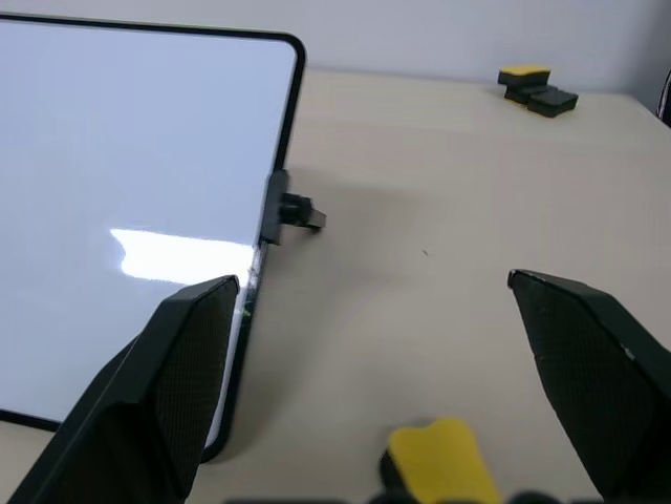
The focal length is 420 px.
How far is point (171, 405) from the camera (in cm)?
6.6
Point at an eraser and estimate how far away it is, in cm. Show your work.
Location: (440, 460)
Opposite edges: (381, 460), (482, 460)
Size in pixels = 482 − 381 = 101 px
Actual size ≈ 3.7 cm
Distance = focal length × actual size / size in pixels = 420 × 3.7 / 101 = 15.4 cm
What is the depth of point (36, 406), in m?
0.168
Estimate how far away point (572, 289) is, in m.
0.081
